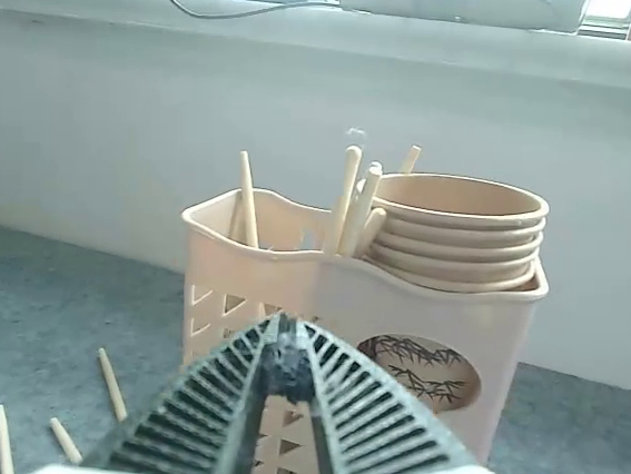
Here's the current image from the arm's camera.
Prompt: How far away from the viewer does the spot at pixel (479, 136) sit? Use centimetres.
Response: around 42.1 cm

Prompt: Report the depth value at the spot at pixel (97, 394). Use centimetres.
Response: around 33.7 cm

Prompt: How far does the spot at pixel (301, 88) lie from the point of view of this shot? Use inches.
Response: around 18.4 in

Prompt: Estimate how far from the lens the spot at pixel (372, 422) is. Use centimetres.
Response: around 9.2 cm

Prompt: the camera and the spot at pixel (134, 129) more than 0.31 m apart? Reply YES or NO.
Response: YES

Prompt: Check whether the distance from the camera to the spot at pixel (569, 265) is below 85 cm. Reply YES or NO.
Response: YES

